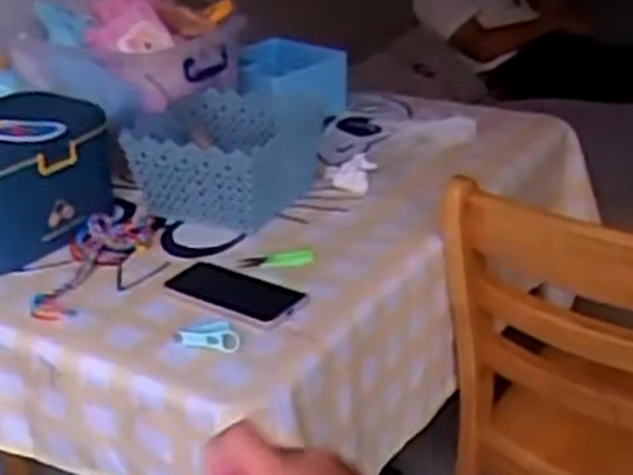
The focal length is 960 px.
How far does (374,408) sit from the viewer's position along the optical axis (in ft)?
3.931

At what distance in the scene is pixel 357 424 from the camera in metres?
1.150

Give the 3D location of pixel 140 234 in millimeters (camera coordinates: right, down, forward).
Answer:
(-240, -4, 1289)

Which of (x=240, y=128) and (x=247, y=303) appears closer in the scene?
(x=247, y=303)

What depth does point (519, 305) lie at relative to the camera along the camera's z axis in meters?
1.337

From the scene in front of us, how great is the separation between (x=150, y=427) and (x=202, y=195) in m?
0.415

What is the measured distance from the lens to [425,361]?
1.349 meters

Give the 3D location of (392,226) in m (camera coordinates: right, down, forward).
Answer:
(0.105, -0.015, 1.359)

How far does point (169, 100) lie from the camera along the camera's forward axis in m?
1.444

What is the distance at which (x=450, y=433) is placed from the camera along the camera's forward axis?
202.8 centimetres

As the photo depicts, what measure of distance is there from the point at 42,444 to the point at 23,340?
16.0cm

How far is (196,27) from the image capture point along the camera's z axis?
1.548m

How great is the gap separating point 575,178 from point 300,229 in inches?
23.06

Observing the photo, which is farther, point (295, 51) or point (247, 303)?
point (295, 51)

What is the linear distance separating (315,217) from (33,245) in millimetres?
393

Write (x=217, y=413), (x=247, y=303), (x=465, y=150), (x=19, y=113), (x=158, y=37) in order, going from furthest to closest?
(x=465, y=150) → (x=158, y=37) → (x=19, y=113) → (x=247, y=303) → (x=217, y=413)

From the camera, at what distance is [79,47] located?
1425mm

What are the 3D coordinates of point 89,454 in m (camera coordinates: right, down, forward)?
(-0.258, 0.247, 1.060)

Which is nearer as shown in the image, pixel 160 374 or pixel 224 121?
pixel 160 374

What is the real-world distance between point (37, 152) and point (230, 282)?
0.300m

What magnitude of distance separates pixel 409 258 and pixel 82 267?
0.419m

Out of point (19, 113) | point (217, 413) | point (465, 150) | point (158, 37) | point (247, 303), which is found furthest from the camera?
point (465, 150)

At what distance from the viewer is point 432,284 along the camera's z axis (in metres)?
1.284
